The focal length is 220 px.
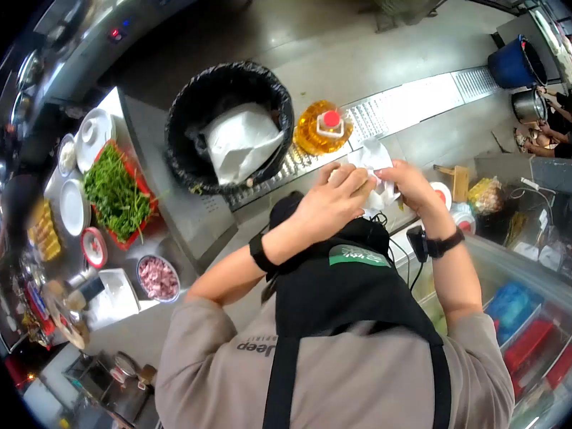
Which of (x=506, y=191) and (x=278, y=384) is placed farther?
(x=506, y=191)

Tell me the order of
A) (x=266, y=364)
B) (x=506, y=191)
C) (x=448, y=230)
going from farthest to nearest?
1. (x=506, y=191)
2. (x=448, y=230)
3. (x=266, y=364)

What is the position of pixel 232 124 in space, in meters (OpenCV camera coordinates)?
(-0.241, -0.396, 0.898)

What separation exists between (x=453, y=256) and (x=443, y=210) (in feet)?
0.28

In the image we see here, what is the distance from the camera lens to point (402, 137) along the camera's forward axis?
4.543 ft

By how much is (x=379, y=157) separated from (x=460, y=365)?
33.3 cm

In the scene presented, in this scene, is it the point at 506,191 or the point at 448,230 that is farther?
the point at 506,191

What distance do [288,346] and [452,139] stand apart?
195.9 cm

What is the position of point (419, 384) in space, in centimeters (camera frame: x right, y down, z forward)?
(12.5, 16.8, 13.5)

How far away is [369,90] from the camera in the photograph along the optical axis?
1318 millimetres

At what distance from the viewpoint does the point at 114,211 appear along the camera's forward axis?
508 millimetres

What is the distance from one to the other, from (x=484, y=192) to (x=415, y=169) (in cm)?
150.1

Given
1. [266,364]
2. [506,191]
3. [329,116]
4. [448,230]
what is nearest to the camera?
[266,364]

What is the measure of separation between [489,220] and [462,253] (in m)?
1.33

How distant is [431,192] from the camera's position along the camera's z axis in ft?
0.95

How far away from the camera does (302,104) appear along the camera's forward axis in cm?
133.8

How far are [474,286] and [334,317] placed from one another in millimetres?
282

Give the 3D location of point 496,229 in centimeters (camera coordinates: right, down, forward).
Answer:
(148.9, 10.7, 102.0)

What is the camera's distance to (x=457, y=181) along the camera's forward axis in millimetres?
1160

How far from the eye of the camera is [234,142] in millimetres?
855

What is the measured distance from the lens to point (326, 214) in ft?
1.04

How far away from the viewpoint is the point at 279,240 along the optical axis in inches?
13.34

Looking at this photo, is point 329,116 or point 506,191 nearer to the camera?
point 329,116
